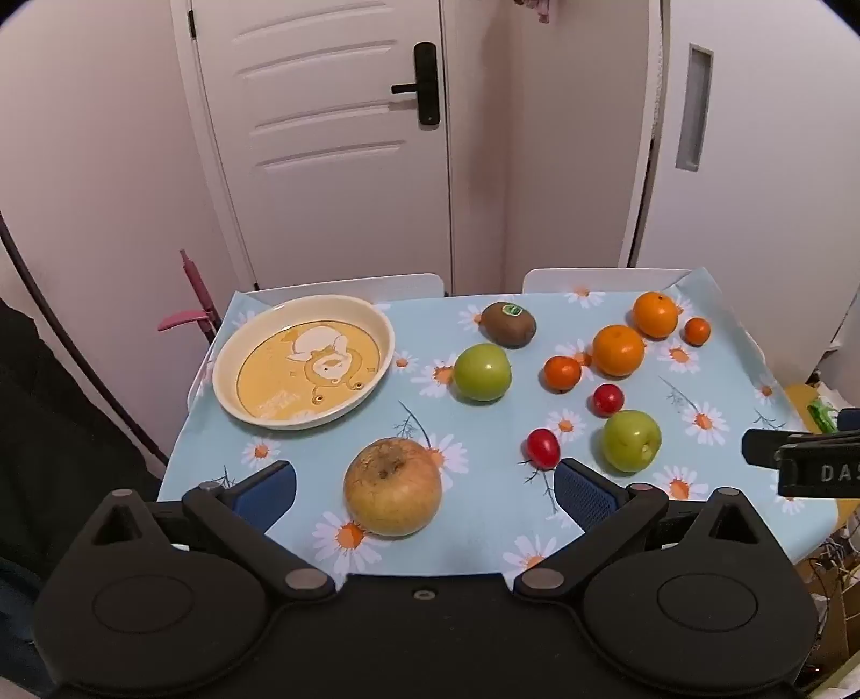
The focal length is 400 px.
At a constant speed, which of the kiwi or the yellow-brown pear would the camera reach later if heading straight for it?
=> the kiwi
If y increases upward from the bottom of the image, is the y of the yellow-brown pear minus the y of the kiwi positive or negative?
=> negative
